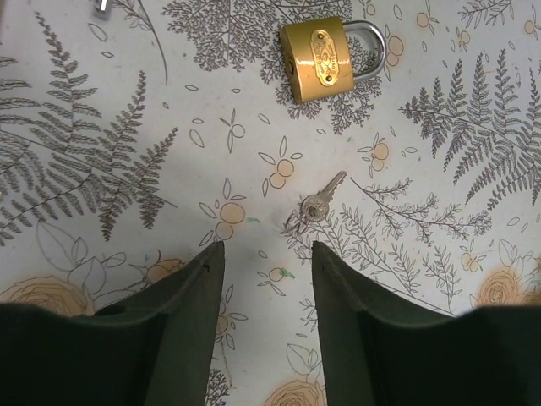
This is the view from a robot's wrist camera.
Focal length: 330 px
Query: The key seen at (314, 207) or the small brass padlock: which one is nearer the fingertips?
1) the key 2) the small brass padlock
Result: 1) the key
